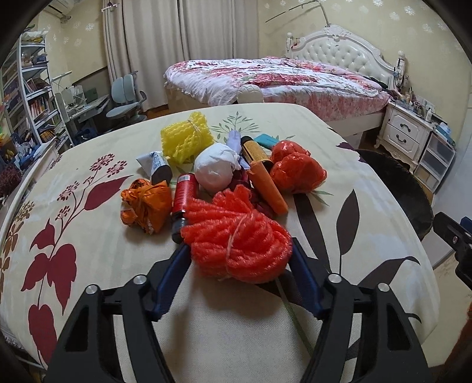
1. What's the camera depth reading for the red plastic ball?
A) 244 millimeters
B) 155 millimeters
B
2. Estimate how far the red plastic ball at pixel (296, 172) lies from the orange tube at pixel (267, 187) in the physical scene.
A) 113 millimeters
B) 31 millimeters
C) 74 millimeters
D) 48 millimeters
B
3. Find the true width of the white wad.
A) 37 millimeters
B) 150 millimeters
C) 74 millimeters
A
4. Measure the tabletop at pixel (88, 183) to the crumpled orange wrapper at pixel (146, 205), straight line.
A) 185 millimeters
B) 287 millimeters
A
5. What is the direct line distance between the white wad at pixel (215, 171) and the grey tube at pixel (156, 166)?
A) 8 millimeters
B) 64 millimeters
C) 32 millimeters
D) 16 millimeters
B
